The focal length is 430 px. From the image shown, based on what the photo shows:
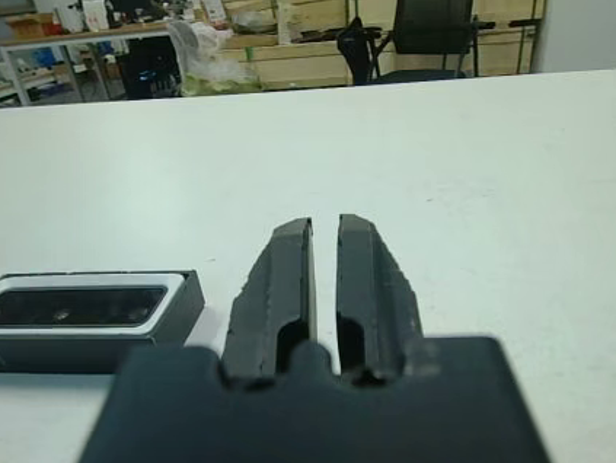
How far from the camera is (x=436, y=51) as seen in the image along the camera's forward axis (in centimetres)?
208.9

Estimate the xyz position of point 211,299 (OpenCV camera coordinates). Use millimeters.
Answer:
(-49, 34, 220)

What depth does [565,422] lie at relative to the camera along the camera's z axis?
0.446 feet

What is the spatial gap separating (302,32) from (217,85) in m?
0.599

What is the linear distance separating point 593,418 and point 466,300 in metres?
0.069

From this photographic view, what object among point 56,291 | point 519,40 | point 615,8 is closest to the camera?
point 56,291

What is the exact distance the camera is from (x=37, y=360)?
0.183 meters

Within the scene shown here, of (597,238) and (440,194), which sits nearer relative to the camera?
(597,238)

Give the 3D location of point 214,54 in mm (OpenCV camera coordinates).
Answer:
(-517, -984, 2463)

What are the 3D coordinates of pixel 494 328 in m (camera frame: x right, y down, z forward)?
(0.078, 0.041, 0.178)

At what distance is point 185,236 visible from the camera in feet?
0.932

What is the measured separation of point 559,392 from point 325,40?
2677 millimetres

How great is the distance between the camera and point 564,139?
0.366 m

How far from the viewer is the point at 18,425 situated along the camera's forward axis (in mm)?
163

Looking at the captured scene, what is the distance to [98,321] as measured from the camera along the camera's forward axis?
18.3 cm

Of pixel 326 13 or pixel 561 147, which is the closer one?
pixel 561 147

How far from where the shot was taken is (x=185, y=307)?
19.7cm

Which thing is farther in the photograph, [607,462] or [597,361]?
[597,361]

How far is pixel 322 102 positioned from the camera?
57.9 centimetres

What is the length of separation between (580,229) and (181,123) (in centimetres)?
47.7

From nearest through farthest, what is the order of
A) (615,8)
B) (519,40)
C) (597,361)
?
(597,361)
(615,8)
(519,40)

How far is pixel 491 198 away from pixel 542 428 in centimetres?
17.6

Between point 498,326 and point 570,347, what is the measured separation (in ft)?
0.088
